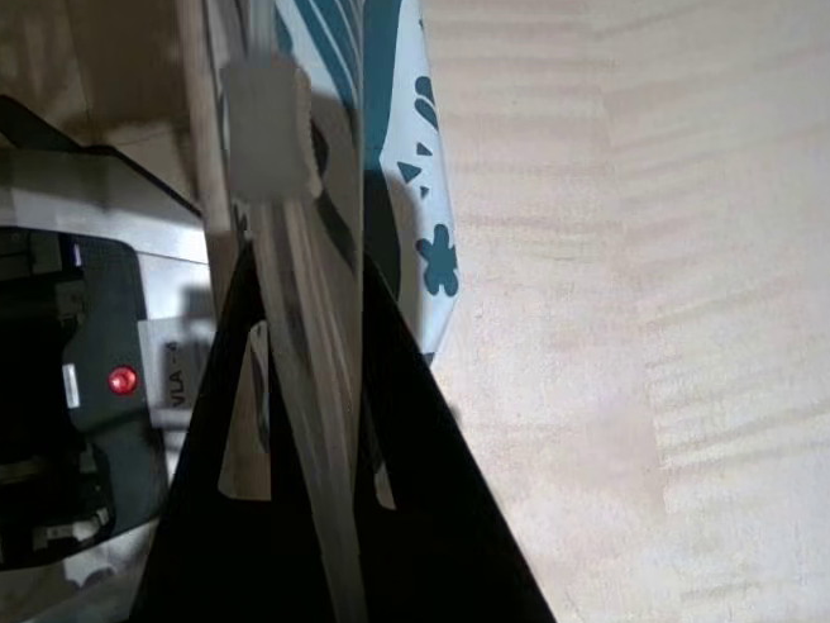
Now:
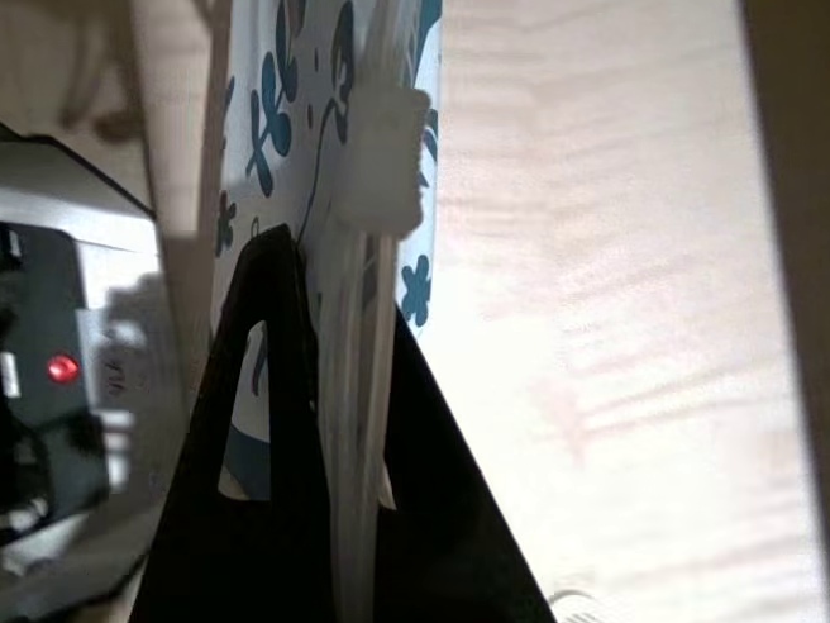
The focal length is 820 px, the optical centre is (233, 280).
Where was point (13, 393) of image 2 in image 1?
[74, 404]
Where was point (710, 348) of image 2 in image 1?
[809, 382]
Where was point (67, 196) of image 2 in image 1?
[128, 207]
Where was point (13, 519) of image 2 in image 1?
[75, 529]
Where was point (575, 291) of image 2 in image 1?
[654, 319]
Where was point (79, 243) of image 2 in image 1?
[138, 254]
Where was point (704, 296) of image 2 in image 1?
[802, 324]
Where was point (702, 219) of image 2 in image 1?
[800, 239]
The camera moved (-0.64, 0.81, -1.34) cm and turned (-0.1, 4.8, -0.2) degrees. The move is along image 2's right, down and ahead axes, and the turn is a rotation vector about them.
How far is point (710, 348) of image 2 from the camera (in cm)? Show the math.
Match in image 1: (809, 382)
Lens distortion: small
Corrected for the turn = (809, 382) rotated by (0.1, -4.8, 0.2) degrees = (711, 377)
Parallax in y = 377 - 348 = 29 px
Pixels from centre = 377 - 280 = 97 px
Depth = (focal length * move down - pixels from centre * move ahead) / parallax = (820 * 0.81 - 97 * (-1.34)) / 29 = (664.2 - (-129.98)) / 29 = 794.18 / 29 = 27.4 cm
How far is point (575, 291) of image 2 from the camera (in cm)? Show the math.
Match in image 1: (654, 319)
Lens distortion: small
Corrected for the turn = (654, 319) rotated by (0.1, -4.8, 0.2) degrees = (570, 317)
Parallax in y = 317 - 291 = 26 px
Pixels from centre = 317 - 280 = 37 px
Depth = (focal length * move down - pixels from centre * move ahead) / parallax = (820 * 0.81 - 37 * (-1.34)) / 26 = (664.2 - (-49.58)) / 26 = 713.78 / 26 = 27.5 cm
